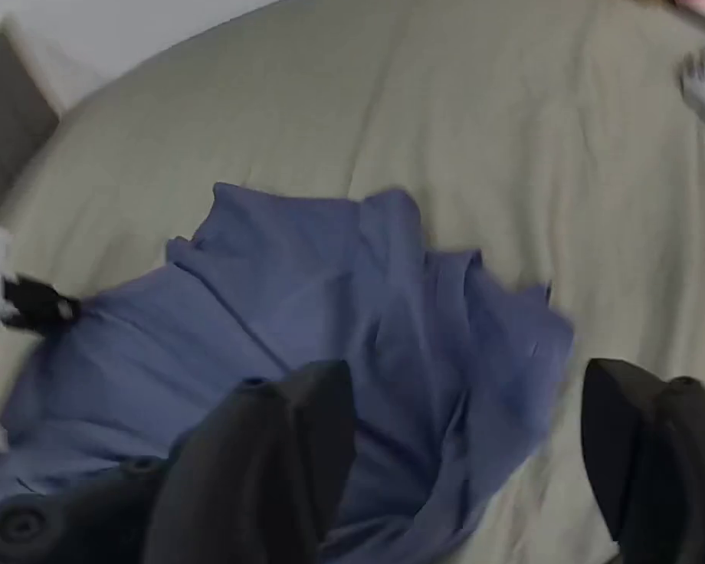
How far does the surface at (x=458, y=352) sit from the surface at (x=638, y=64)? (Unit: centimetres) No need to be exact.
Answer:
39 centimetres.
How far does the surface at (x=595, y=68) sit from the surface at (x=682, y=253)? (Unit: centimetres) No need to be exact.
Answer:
26 centimetres.
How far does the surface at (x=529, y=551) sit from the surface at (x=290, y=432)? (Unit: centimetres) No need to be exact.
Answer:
19 centimetres.
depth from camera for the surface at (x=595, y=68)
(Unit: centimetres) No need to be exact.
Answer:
38 centimetres.
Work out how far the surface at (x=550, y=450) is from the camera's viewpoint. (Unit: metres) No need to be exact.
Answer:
0.22 metres.
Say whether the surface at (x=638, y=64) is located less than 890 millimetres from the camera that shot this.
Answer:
Yes.
